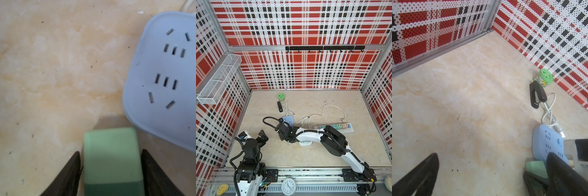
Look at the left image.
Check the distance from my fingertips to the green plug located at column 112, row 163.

2.2 cm

